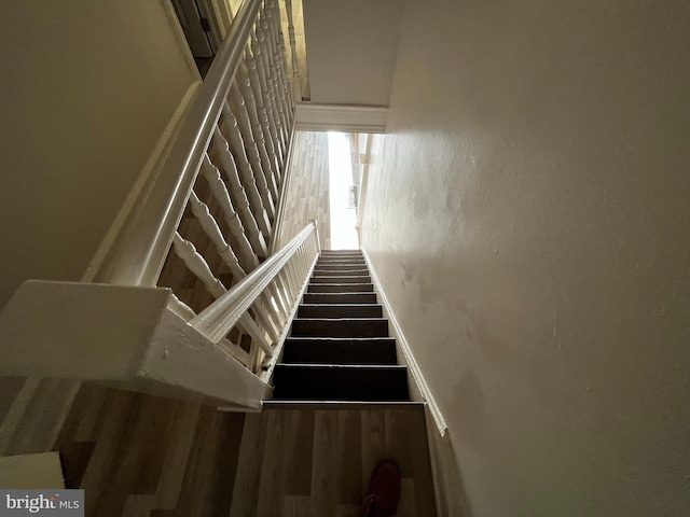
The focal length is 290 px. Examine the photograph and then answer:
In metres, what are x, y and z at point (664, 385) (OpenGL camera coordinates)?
(0.34, -0.13, -0.31)

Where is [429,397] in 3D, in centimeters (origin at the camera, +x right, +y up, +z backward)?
(34, -56, -117)

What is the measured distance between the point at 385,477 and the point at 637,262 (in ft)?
3.80

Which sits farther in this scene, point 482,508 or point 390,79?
point 390,79

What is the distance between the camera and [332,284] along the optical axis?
10.6 ft

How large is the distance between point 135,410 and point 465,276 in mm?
1348

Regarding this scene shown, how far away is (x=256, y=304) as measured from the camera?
50.9 inches

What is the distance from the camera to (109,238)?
1.31 meters

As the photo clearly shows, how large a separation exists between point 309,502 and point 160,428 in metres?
0.65

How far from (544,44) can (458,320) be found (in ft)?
2.18

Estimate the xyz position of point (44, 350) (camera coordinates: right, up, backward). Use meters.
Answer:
(-0.37, -0.11, -0.36)

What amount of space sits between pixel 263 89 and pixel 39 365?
1.55m

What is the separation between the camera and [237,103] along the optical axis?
1.15 m

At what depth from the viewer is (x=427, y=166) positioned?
123cm

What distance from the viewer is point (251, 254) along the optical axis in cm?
140

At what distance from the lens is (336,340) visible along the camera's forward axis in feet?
6.21

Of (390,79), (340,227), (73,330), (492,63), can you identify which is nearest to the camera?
(73,330)

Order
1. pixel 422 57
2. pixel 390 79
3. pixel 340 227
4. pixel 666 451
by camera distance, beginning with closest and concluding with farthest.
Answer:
pixel 666 451, pixel 422 57, pixel 390 79, pixel 340 227

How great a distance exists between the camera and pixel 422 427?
49.1 inches

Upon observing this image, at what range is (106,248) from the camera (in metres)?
1.29

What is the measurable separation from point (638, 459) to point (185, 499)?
1329 millimetres

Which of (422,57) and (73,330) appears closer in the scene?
(73,330)

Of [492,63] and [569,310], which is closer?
[569,310]
